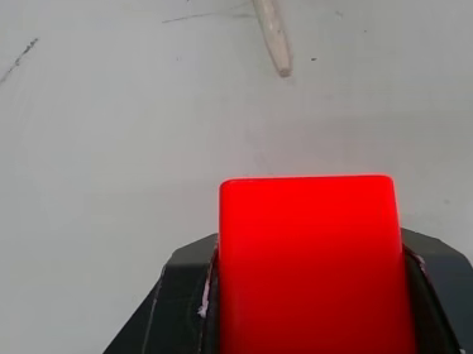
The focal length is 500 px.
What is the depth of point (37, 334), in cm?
9.7
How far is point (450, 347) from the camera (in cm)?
6.2
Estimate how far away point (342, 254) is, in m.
0.078
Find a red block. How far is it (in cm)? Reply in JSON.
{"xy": [313, 288], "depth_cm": 7.6}
